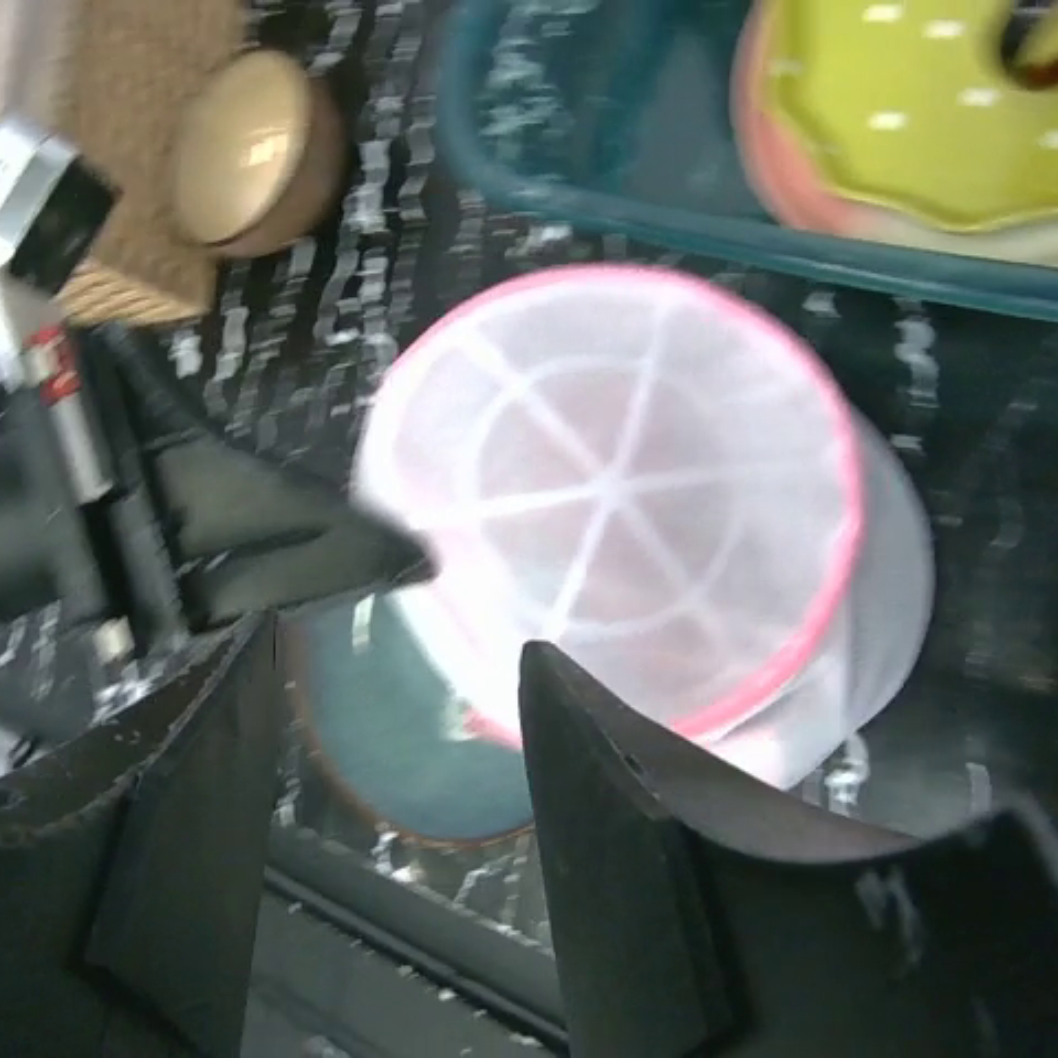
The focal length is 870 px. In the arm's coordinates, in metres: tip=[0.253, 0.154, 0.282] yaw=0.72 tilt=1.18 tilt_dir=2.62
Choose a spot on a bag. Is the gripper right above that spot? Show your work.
Bag: at (635, 497)
Going straight down, the gripper lands at: (696, 671)
Error right in the picture ≈ -0.008 m
Error up in the picture ≈ 0.053 m
Picture right, in the arm's axes = (cos(yaw), sin(yaw)) = (cos(0.72), sin(0.72)) = (0.752, 0.659)
Picture up, in the arm's axes = (-sin(yaw), cos(yaw)) = (-0.659, 0.752)
Move = error right × picture right + error up × picture up = -0.008 × (0.752, 0.659) + 0.053 × (-0.659, 0.752) = (-0.041, 0.035) m
New position = tip + move = (0.253, 0.154) + (-0.041, 0.035) = (0.212, 0.189) m
Length of the move = √((-0.041)² + 0.035²) = 0.054 m
Lined up (within 0.02 m)? 0.054 ≥ 0.02, so no
